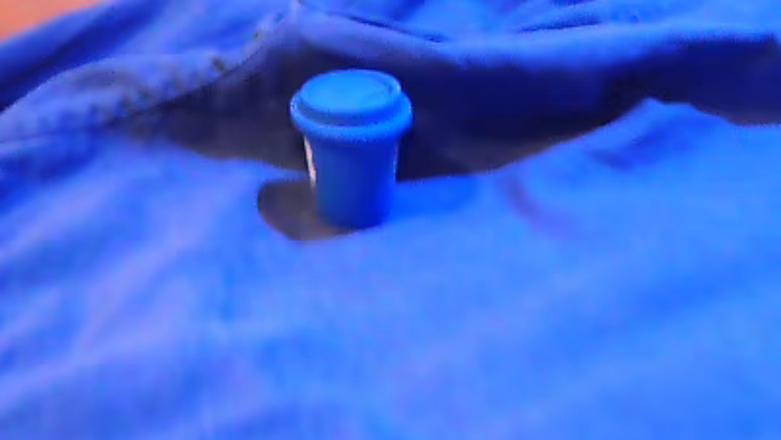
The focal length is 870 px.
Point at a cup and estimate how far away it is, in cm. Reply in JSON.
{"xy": [353, 111], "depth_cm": 25.3}
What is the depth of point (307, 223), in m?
0.28
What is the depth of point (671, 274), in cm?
26.1
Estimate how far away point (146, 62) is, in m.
0.28
